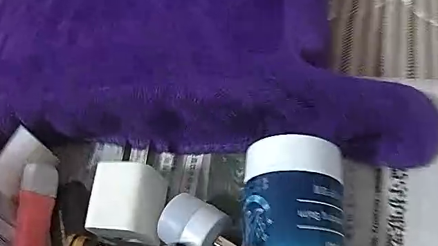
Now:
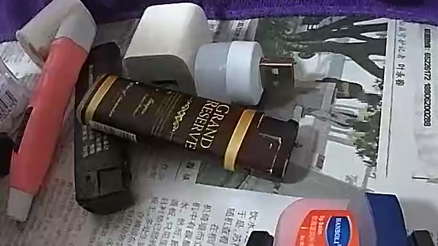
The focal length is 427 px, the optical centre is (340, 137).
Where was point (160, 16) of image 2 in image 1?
[112, 178]
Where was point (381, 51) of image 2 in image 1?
hidden
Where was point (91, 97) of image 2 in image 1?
out of view
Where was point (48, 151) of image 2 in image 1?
out of view
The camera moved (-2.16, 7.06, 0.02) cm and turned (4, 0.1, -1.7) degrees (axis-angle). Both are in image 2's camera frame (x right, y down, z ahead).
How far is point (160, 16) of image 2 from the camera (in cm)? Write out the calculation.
Same point in image 1: (112, 178)
Lens distortion: too large to triangulate
Depth by eye ≈ 15.0 cm
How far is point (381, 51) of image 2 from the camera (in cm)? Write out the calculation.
Same point in image 1: hidden, so can't triangulate
Depth by eye ≈ 16.7 cm
